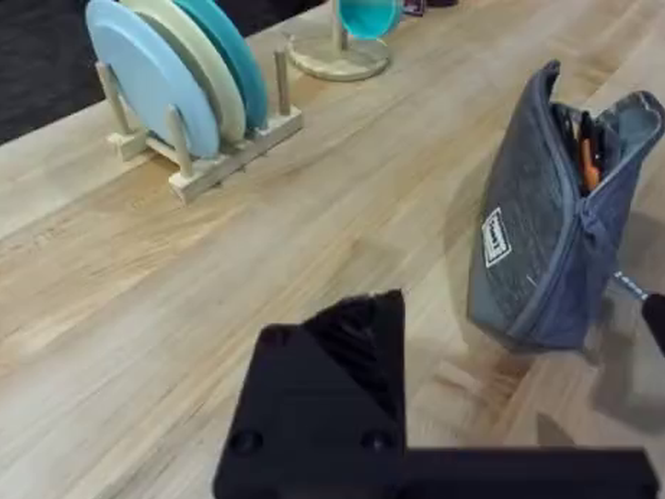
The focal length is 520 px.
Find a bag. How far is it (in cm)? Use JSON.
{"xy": [548, 230], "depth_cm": 29.4}
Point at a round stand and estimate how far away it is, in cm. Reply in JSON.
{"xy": [336, 62], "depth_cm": 51.0}
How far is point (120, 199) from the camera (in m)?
0.374
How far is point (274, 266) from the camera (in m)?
0.352
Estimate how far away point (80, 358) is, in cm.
29.3
